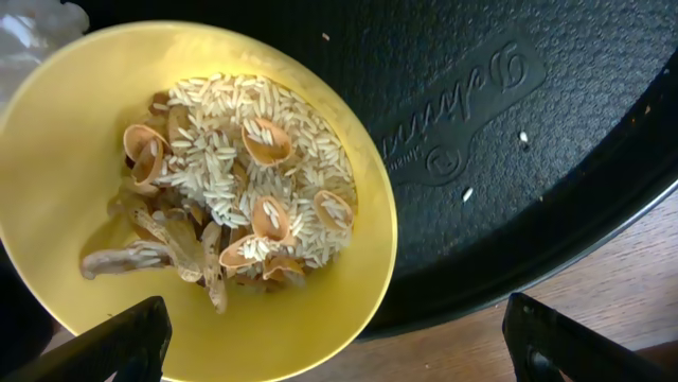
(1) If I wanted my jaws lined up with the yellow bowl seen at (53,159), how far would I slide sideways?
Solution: About 0.090 metres left.
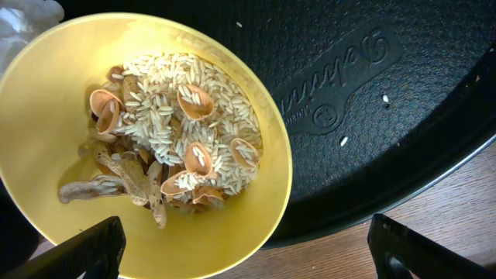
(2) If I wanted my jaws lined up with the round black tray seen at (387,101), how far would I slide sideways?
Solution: About 0.078 metres right.
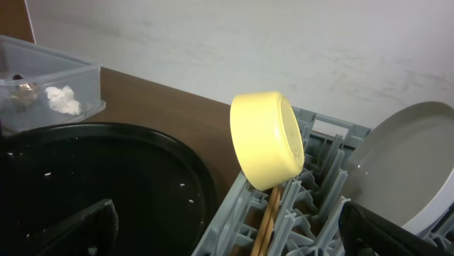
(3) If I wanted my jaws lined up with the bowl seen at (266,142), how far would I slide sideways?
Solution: About 0.037 metres right.
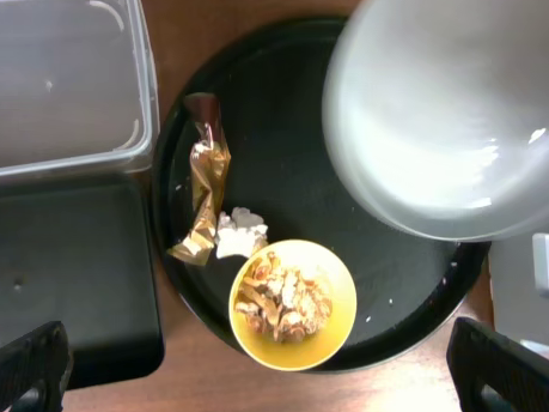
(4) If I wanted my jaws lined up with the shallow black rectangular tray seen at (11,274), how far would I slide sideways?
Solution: About 0.239 metres left.
